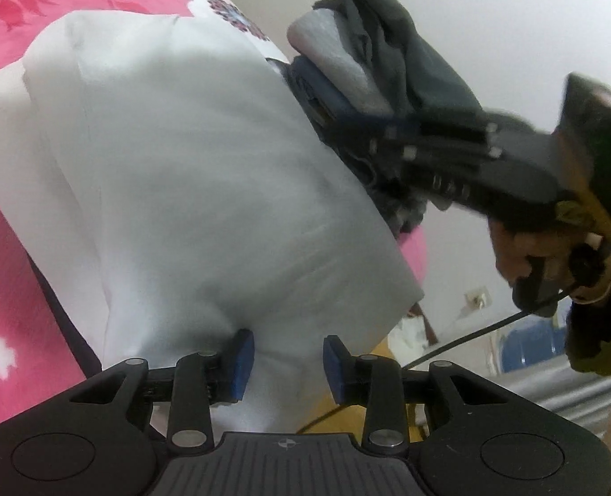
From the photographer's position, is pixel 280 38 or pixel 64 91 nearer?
pixel 64 91

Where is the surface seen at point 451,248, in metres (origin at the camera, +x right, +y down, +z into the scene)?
(0.541, -0.004, 1.141)

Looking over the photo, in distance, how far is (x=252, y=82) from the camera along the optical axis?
0.222 m

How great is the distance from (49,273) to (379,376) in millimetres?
131

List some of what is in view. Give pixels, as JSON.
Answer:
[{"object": "cable", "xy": [466, 337]}, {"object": "folded white garment", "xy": [197, 184]}]

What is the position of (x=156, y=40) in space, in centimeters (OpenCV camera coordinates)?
(-9.7, -14.2, 17.5)

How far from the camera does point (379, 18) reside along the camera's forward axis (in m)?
0.241

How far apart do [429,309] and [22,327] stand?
1.352m

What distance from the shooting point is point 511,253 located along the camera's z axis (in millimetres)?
195

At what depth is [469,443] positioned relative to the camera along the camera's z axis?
53 mm

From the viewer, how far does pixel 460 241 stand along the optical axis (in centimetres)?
111.4

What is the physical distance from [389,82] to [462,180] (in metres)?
0.141

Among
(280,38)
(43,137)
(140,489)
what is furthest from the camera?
(280,38)

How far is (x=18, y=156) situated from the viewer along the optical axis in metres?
0.102

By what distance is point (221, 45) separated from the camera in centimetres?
21.5

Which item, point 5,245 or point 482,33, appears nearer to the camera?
point 5,245

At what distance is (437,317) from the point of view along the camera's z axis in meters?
1.278

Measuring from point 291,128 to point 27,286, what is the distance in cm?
20.4
